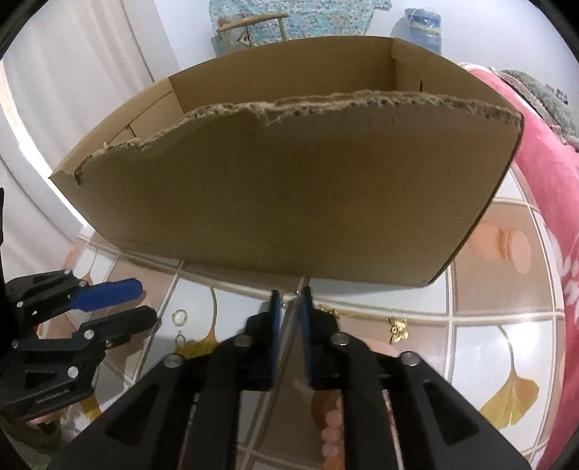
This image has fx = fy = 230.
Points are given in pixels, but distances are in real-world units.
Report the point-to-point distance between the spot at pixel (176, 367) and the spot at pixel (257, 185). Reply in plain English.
Straight-line distance, the spot at pixel (176, 367) to the spot at pixel (257, 185): 71mm.

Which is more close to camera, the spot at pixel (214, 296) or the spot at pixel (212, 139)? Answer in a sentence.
Of the two, the spot at pixel (214, 296) and the spot at pixel (212, 139), the one nearest the camera is the spot at pixel (212, 139).

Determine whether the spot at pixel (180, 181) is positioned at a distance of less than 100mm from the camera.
Yes.

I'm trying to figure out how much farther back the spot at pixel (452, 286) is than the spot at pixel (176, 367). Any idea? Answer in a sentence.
Relative to the camera, the spot at pixel (452, 286) is deeper than the spot at pixel (176, 367) by 54mm.

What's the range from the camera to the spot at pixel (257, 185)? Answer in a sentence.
The scene depth at the spot at pixel (257, 185) is 80mm.

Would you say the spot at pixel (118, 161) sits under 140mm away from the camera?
Yes.

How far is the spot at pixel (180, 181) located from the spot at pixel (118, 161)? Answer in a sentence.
The distance of the spot at pixel (180, 181) from the spot at pixel (118, 161) is about 35mm.

